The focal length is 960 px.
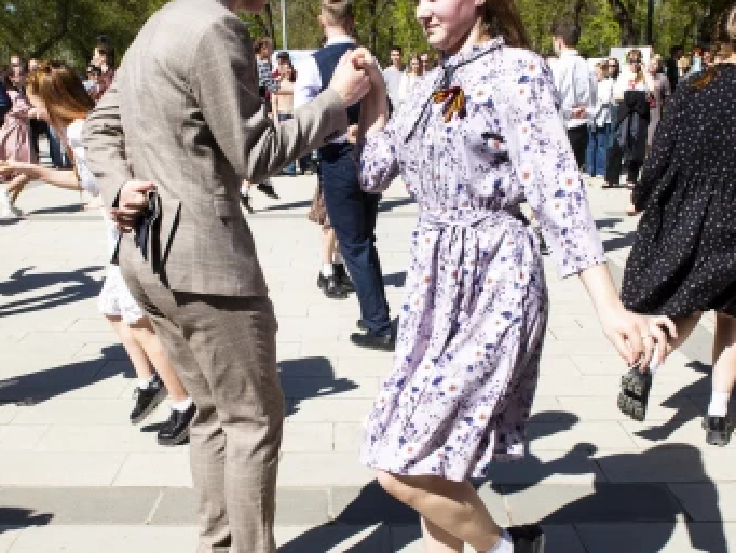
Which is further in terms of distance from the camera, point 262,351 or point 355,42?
point 355,42

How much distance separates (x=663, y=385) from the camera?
5125 millimetres

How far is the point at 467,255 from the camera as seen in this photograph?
2416mm

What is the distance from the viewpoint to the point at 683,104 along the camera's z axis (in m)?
4.22

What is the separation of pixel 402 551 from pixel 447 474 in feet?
3.29

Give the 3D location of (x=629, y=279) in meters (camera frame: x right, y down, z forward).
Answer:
(1.20, 0.02, 4.45)

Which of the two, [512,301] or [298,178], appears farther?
[298,178]

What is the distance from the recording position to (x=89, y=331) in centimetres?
622

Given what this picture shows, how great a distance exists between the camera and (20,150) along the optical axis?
12289mm

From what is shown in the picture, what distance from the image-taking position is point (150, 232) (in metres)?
2.51

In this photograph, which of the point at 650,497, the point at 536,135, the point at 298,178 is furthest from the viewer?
the point at 298,178

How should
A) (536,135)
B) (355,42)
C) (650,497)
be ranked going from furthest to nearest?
(355,42), (650,497), (536,135)

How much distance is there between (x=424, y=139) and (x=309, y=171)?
1402 centimetres

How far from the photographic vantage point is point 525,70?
2.34 metres

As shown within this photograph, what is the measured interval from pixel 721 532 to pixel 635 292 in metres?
1.26

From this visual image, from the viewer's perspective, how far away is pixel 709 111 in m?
4.10

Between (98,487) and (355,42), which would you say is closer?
(98,487)

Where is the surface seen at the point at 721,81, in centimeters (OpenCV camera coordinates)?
(148, -82, 410)

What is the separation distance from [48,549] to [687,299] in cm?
279

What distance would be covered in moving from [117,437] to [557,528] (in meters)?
2.03

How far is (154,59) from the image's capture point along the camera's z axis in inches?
94.9

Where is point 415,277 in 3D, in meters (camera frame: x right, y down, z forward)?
(0.12, 0.00, 2.52)

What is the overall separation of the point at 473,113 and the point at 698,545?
1.86 m
